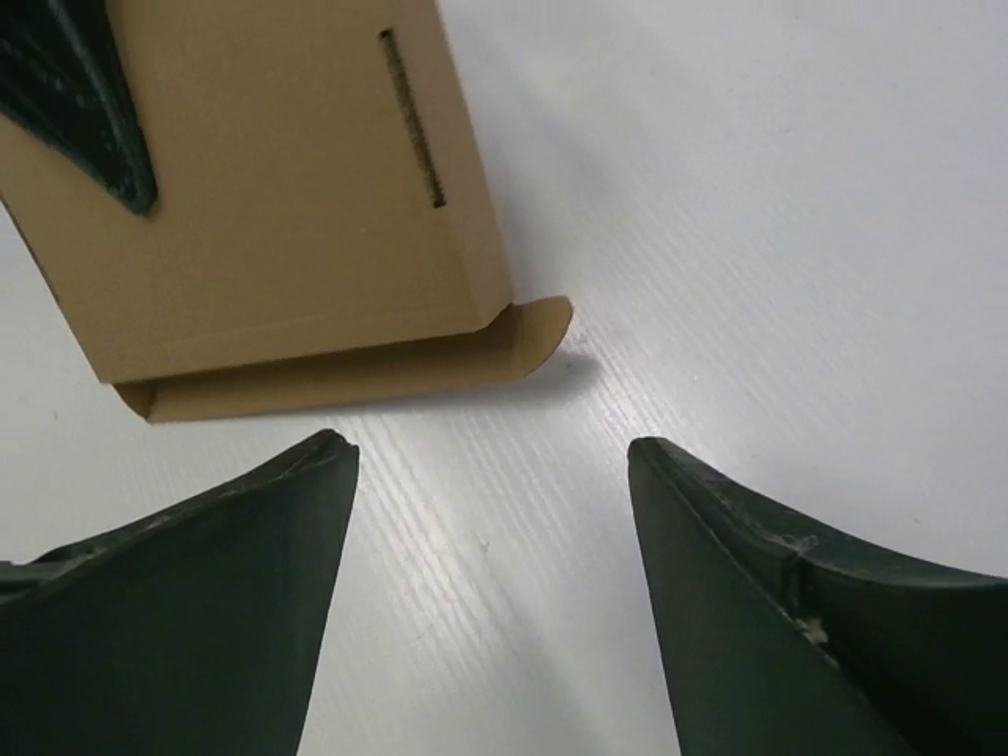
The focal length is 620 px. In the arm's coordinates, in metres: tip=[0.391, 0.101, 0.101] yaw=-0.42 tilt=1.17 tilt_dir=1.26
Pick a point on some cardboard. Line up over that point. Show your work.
Cardboard: pixel (317, 260)
Going straight down, the gripper lands at: (553, 489)
Error right in the image ≈ -0.070 m
Error up in the image ≈ 0.073 m
Image right, in the arm's axes = (cos(yaw), sin(yaw)) = (cos(-0.42), sin(-0.42)) = (0.913, -0.408)
Image up, in the arm's axes = (-sin(yaw), cos(yaw)) = (0.408, 0.913)
Move = error right · image right + error up · image up = -0.070 · (0.913, -0.408) + 0.073 · (0.408, 0.913) = (-0.034, 0.095) m
Goal = tip + move = (0.391, 0.101) + (-0.034, 0.095) = (0.357, 0.196) m
Distance to move = √((-0.034)² + 0.095²) = 0.101 m
Lined up before moving (within 0.02 m)? 0.101 ≥ 0.02, so no
